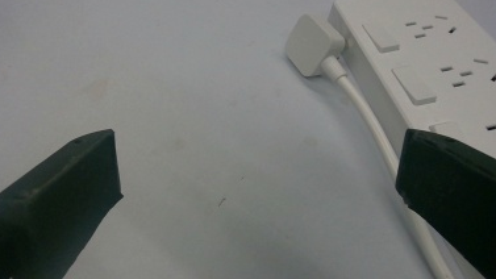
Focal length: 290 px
(1) Before I do anything, I need to know how wide the plug at (316, 41) is.
Solution: roughly 4 centimeters
(2) How far back from the lens is the switch at (386, 44)?
Solution: roughly 19 centimeters
(3) From the camera, how far is the plug at (316, 41)?
Solution: roughly 20 centimeters
